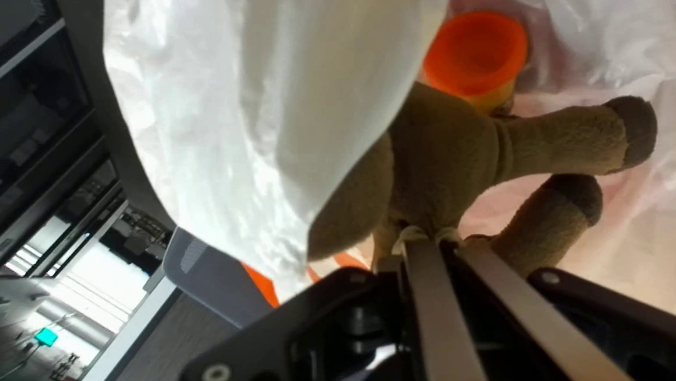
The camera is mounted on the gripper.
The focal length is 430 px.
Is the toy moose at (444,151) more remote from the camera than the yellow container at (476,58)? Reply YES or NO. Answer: NO
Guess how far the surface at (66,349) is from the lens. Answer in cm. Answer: around 510.7 centimetres
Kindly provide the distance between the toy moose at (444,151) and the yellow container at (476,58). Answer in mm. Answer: around 91 millimetres
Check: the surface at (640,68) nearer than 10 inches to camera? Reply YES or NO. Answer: YES
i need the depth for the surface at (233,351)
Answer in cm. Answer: around 8.7 centimetres
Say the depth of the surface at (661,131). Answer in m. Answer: around 0.209 metres
